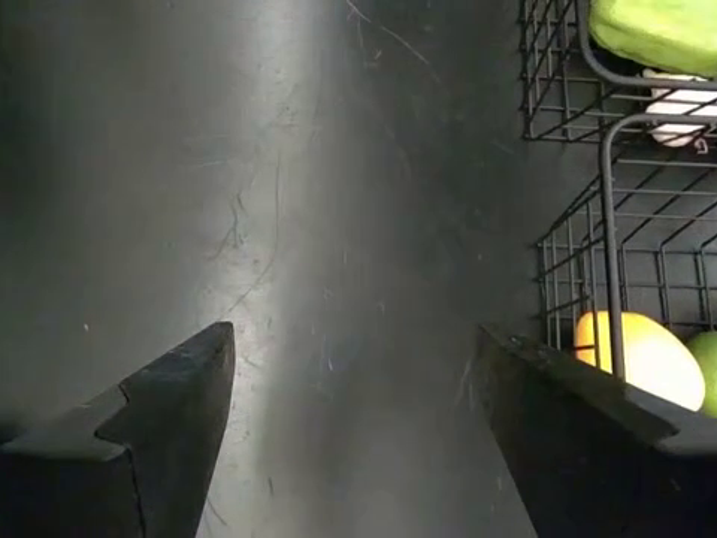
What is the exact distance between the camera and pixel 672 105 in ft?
1.137

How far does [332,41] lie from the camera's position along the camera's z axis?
0.385 meters

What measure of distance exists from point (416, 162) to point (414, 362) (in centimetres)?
14.6

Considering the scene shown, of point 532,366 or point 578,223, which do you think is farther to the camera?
point 578,223

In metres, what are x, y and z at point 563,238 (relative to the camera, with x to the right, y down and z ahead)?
(0.148, -0.022, 0.364)

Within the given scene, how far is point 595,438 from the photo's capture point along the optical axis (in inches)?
2.78

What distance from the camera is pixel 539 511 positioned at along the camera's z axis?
8.4 centimetres

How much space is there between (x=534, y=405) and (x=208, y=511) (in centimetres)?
28.5

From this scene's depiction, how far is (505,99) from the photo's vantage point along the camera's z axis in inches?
15.18

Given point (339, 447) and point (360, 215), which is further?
point (360, 215)

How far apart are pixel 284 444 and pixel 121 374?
11.9 cm

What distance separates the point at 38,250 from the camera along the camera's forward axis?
0.329 metres

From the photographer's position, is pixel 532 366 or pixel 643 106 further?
pixel 643 106

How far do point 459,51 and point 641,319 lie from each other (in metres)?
0.237

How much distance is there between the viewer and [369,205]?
35.7 cm

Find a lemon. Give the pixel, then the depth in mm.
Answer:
[635,359], 290 mm

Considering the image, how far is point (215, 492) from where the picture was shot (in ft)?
1.006

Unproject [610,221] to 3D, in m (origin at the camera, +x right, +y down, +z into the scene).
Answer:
(0.117, -0.022, 0.235)
